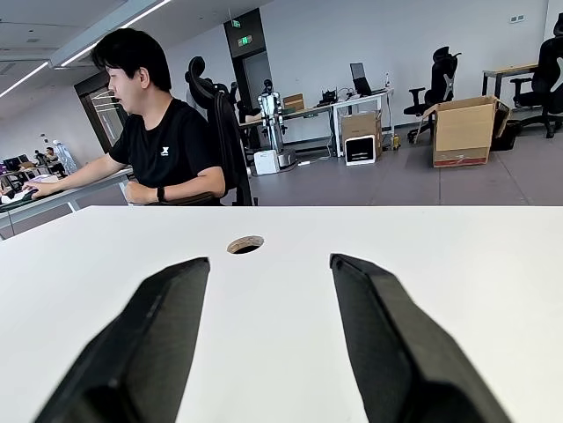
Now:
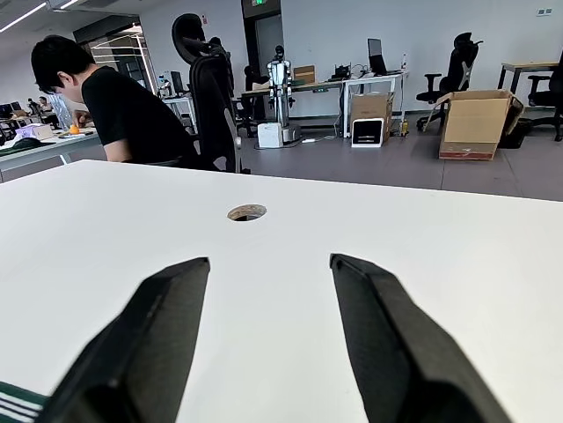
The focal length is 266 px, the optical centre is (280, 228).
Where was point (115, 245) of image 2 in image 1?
[124, 287]
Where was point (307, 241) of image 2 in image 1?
[304, 265]
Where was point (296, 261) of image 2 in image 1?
[294, 286]
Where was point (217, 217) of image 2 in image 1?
[218, 249]
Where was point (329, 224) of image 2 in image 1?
[324, 247]
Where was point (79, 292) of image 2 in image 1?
hidden
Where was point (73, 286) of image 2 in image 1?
[87, 331]
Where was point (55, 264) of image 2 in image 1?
[69, 311]
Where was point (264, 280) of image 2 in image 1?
[265, 308]
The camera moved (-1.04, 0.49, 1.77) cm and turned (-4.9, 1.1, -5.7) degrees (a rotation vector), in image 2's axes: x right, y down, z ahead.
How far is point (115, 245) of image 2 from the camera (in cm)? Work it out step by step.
Match in image 1: (124, 287)
Lens distortion: small
Corrected for the turn = (124, 287) rotated by (4.9, -1.1, 5.7) degrees = (115, 248)
Shift in y = 248 - 245 = 3 px, too small to triangulate
Depth by eye ~ 31.6 cm
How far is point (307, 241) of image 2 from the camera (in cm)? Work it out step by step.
Match in image 1: (304, 265)
Lens distortion: small
Corrected for the turn = (304, 265) rotated by (4.9, -1.1, 5.7) degrees = (296, 244)
Shift in x = 296 - 307 = -11 px
Pixels from centre = 296 - 280 = 16 px
Depth = (focal length * move right - pixels from centre * move ahead) / shift = (266 * (-1.04) - 16 * 1.77) / (-11) = (-276.64 - 28.32) / (-11) = -304.96 / (-11) = 27.7 cm
